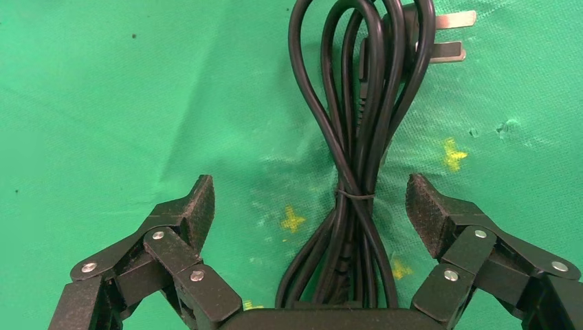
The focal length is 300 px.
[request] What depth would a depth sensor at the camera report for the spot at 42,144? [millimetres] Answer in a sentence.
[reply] The picture puts the spot at 42,144 at a depth of 196 mm.
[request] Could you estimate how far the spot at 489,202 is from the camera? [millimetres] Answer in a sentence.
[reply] In this image, the depth of the spot at 489,202 is roughly 147 mm.
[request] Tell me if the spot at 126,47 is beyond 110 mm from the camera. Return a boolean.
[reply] true
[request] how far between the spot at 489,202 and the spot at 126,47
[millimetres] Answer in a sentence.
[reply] The distance from the spot at 489,202 to the spot at 126,47 is 219 mm.
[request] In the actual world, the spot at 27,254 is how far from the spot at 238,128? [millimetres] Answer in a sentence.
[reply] Between the spot at 27,254 and the spot at 238,128, the distance is 177 mm.
